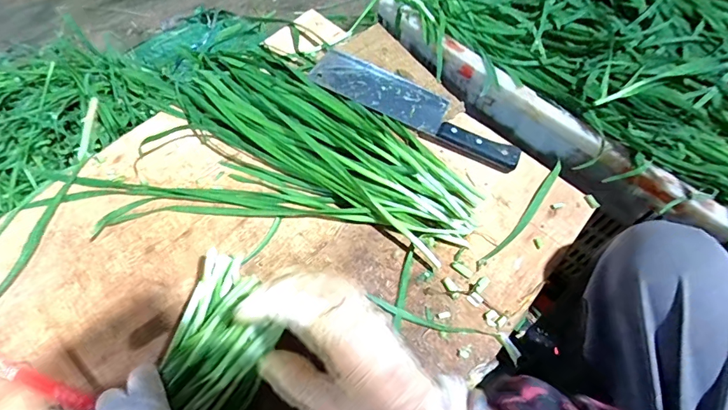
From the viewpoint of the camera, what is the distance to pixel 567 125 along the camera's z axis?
0.493 meters

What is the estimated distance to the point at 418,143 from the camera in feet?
1.609

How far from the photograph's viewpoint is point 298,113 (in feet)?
1.551

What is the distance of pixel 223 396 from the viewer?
30.7 cm

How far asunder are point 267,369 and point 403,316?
0.165m

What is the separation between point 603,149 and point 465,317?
25.3 cm

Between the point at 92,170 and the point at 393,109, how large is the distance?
34.5 cm

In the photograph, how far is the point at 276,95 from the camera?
48.2 centimetres

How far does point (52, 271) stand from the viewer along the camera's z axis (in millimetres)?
399

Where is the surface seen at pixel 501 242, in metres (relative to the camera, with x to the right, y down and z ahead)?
(0.147, 0.040, 0.448)

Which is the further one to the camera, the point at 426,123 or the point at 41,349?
the point at 426,123

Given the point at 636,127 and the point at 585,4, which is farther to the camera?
the point at 585,4

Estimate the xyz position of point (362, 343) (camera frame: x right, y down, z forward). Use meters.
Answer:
(-0.001, 0.085, 0.257)

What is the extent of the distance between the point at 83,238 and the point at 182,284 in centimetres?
11.5

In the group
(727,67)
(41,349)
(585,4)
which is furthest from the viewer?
(585,4)

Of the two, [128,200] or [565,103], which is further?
[565,103]

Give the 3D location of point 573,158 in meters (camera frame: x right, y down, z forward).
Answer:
(0.262, -0.058, 0.527)

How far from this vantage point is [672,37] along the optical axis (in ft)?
1.685

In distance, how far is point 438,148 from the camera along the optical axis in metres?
0.495

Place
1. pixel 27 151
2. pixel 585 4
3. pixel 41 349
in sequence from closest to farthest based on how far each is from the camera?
pixel 41 349 → pixel 585 4 → pixel 27 151

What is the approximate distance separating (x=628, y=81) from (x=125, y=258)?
616 millimetres

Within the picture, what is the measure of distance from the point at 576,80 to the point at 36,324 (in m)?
0.637

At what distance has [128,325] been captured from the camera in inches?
15.14
